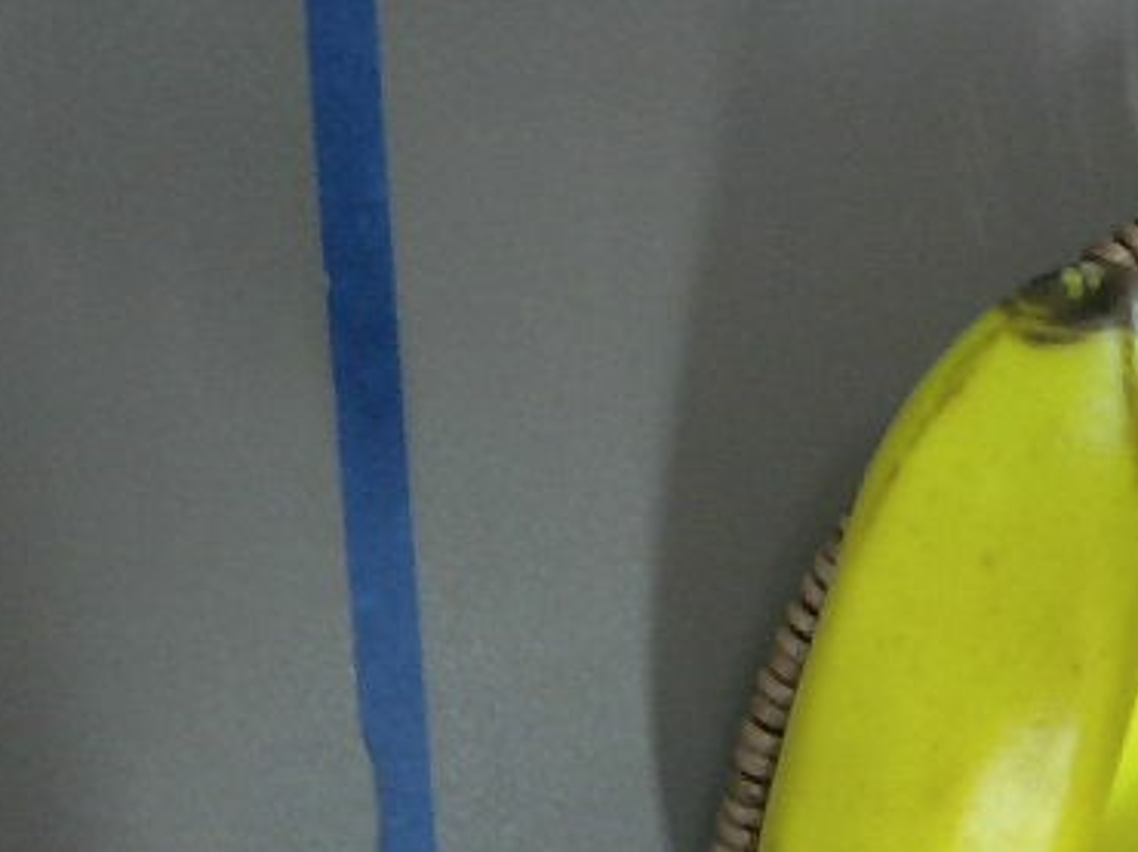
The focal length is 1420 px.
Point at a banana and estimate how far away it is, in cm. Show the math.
Location: (973, 668)
Endpoints: (829, 599), (1136, 677)
Size in pixels = sqrt((1136 - 829)^2 + (677 - 599)^2) = 317 px
Actual size ≈ 3.5 cm
Distance = focal length * actual size / size in pixels = 1420 * 3.5 / 317 = 15.7 cm
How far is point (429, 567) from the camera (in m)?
0.218
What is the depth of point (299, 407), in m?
0.211
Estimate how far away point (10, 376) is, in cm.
20.2
